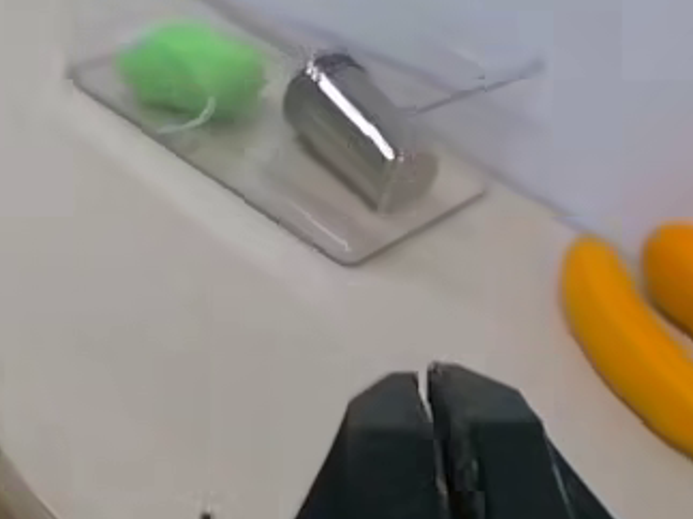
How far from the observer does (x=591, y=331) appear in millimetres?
464

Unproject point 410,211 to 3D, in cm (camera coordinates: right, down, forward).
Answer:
(3.9, -2.8, 52.4)

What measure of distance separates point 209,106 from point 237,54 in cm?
3.5

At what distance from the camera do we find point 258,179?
1.664 feet

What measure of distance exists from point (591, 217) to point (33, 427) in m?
0.396

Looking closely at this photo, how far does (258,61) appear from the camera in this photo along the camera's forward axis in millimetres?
518

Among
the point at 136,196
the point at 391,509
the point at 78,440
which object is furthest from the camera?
the point at 136,196

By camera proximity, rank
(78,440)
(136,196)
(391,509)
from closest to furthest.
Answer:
(391,509)
(78,440)
(136,196)

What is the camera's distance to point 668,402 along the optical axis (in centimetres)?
42.0

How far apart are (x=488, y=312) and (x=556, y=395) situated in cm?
6.5

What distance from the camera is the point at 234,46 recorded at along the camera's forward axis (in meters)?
0.514

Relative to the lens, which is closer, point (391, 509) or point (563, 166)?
point (391, 509)

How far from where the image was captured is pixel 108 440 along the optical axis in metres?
0.320

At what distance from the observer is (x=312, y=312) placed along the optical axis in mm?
429

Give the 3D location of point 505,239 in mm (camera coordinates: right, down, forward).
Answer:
(101, -12, 546)

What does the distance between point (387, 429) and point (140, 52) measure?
0.483 metres

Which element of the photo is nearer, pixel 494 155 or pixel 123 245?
pixel 123 245

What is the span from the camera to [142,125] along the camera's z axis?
520 millimetres

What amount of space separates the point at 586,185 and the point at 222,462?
34.5 cm

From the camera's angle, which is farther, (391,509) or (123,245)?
(123,245)

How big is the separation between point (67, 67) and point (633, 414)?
0.410 m

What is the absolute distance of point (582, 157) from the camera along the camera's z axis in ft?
1.866

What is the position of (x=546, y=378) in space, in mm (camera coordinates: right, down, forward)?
(104, 63, 443)
